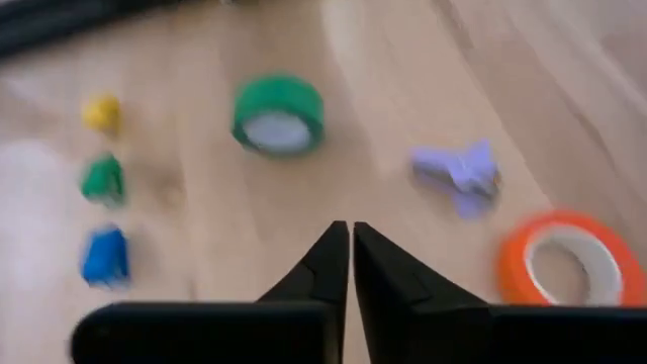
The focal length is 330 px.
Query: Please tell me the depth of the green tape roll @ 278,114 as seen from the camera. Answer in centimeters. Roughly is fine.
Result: 20 centimeters
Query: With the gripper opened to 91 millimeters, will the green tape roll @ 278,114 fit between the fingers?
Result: yes
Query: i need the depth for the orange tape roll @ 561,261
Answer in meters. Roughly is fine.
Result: 0.19 meters
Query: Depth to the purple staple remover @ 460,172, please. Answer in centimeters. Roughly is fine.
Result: 19 centimeters
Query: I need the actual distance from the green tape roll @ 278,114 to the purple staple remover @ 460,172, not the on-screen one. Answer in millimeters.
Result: 112 millimeters
